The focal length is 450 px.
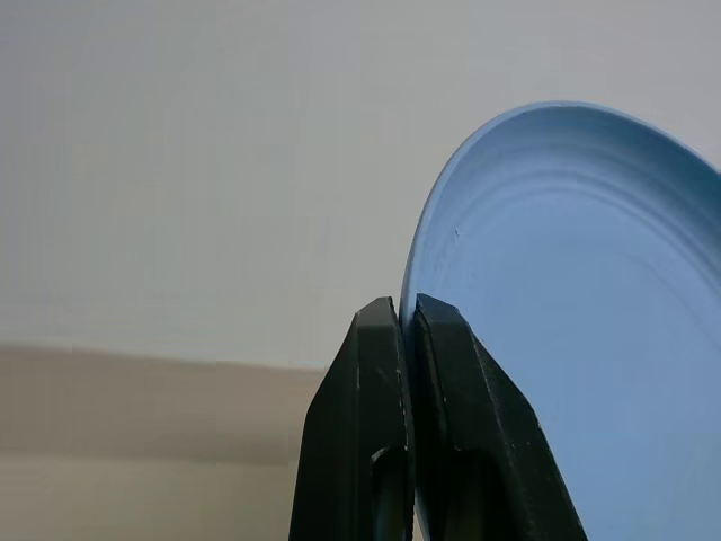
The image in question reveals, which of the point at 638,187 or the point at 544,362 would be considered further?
the point at 638,187

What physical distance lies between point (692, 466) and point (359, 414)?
0.132 metres

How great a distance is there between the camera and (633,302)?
0.509ft

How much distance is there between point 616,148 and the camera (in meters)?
0.166

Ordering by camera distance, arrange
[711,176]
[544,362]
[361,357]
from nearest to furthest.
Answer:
1. [361,357]
2. [544,362]
3. [711,176]

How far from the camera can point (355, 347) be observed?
2.86 inches

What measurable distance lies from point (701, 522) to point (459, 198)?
0.386 ft

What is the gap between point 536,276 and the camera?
0.464ft

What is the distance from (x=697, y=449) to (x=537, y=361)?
2.49 inches

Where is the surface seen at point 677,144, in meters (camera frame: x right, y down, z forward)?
(0.123, -0.049, 0.170)

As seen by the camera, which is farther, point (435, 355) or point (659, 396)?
point (659, 396)

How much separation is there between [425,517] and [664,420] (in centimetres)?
10.7

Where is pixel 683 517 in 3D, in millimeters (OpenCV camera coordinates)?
(94, 71, 127)

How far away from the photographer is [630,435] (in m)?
0.131

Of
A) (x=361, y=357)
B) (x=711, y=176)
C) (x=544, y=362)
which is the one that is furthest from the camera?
(x=711, y=176)

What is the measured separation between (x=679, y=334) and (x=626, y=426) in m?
0.051

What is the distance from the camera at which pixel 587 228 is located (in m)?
0.159

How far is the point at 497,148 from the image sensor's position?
0.139m

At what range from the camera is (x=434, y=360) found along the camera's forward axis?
72 millimetres

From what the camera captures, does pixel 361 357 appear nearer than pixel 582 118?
Yes

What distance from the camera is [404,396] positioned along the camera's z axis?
65mm

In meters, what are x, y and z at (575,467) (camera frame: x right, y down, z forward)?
(0.059, 0.054, 0.120)

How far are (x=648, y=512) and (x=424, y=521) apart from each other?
8.9cm
